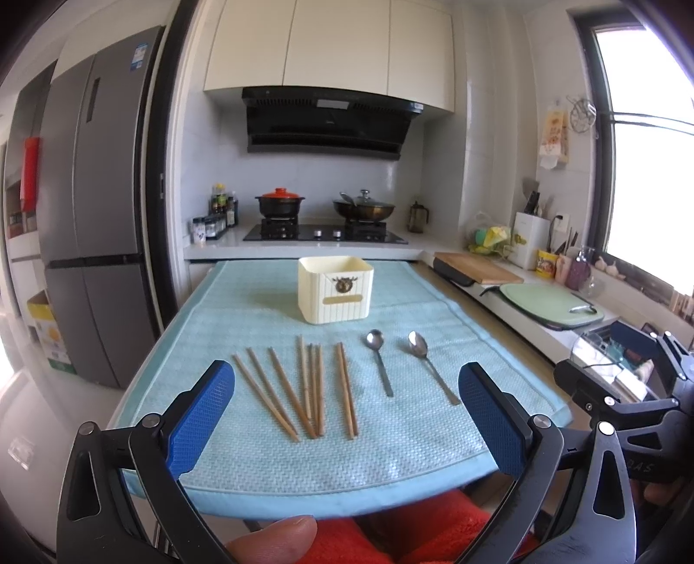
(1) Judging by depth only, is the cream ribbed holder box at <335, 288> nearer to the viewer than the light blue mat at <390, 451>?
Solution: No
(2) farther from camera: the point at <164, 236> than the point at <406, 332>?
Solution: Yes
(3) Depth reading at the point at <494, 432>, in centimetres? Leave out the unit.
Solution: 7.4
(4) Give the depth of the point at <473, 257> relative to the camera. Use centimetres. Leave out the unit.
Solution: 100.9
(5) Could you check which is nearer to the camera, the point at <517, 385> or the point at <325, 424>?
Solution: point at <325, 424>
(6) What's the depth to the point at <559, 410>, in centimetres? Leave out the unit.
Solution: 33.8
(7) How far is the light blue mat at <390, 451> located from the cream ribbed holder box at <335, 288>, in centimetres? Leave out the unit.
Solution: 36.9
